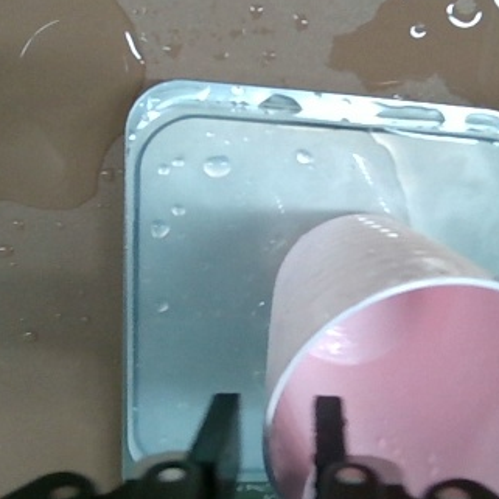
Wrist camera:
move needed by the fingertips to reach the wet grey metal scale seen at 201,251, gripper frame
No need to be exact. Looks like 3 cm left, 5 cm up and 5 cm forward.
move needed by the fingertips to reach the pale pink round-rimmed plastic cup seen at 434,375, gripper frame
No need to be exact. Looks like 5 cm right, 1 cm up and 4 cm forward.
